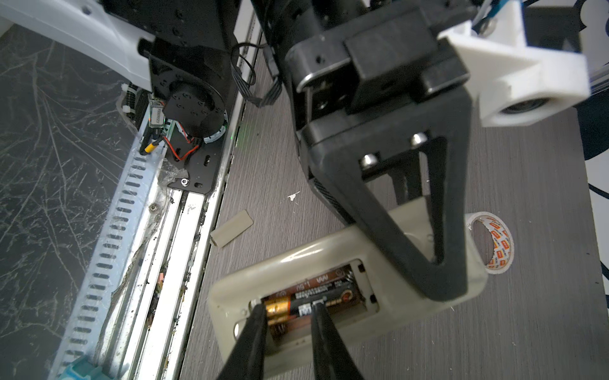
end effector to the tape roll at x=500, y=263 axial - 20 cm
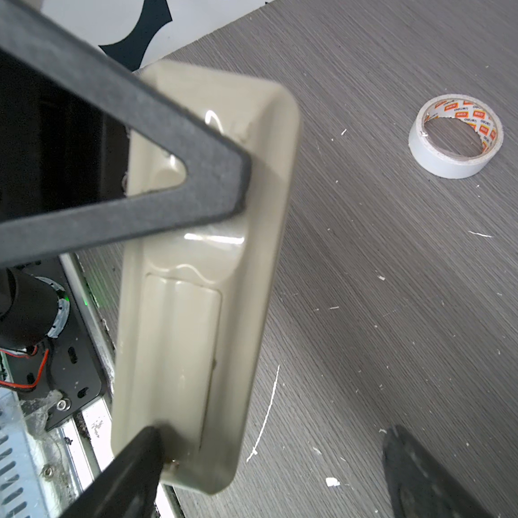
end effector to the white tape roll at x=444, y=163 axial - 28 cm
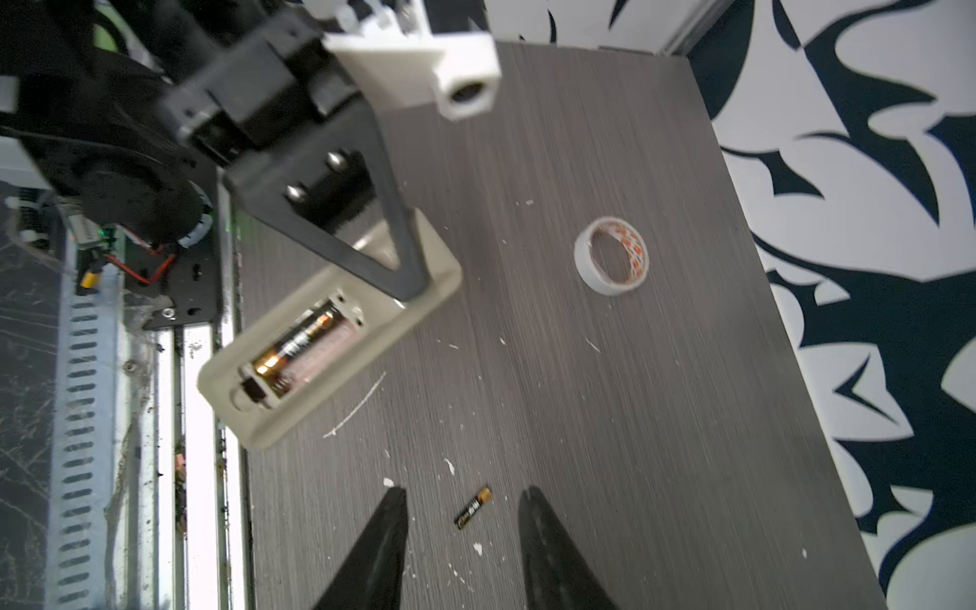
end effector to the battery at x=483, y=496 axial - 16 cm
